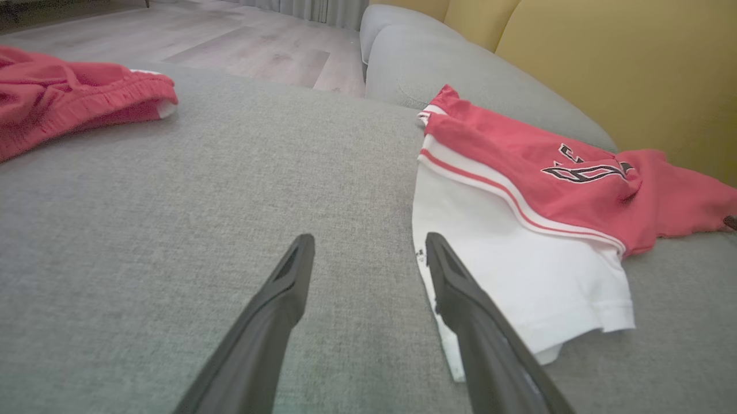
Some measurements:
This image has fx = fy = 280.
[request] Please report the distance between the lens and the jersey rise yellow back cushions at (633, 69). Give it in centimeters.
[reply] ~66.5 centimeters
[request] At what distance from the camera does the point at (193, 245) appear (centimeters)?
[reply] ~13.7 centimeters
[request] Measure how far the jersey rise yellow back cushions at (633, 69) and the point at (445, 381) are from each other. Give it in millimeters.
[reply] ~943 millimeters
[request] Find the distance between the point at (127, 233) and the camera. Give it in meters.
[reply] ~0.135 meters
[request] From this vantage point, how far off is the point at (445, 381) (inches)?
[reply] ~4.6 inches
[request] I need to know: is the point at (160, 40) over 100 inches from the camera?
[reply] no
